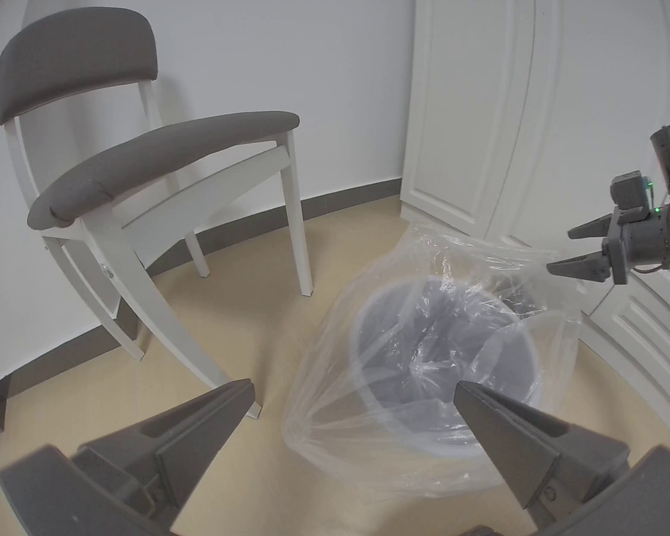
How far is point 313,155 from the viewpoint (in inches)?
31.98

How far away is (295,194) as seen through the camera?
1.437 feet

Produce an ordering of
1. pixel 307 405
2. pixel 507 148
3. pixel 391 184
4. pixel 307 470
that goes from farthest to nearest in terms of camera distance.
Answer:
1. pixel 391 184
2. pixel 507 148
3. pixel 307 405
4. pixel 307 470

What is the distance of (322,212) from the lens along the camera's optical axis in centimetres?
97.9

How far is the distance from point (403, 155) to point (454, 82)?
55.0 cm

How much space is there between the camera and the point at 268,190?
2.621 ft

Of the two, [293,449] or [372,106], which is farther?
[372,106]

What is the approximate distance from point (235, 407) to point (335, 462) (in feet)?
1.165

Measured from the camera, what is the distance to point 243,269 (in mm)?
709

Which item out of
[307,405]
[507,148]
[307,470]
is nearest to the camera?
[307,470]

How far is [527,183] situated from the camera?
441 mm

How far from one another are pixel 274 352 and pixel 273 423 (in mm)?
158

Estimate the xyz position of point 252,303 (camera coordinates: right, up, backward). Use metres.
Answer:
(-0.228, -0.097, -0.593)

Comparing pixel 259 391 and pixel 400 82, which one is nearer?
pixel 259 391

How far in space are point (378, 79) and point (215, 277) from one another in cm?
98.6

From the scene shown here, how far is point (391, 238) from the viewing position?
82.2cm

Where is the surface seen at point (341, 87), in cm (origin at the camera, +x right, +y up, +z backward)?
(1.3, 68.2, -70.1)

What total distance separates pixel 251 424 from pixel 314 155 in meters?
0.872

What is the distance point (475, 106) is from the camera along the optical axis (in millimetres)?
476

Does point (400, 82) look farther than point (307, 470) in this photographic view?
Yes

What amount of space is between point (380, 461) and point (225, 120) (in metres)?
0.538

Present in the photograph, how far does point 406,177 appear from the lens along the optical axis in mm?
825

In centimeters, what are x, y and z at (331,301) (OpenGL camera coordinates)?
(-1.0, -9.1, -59.2)
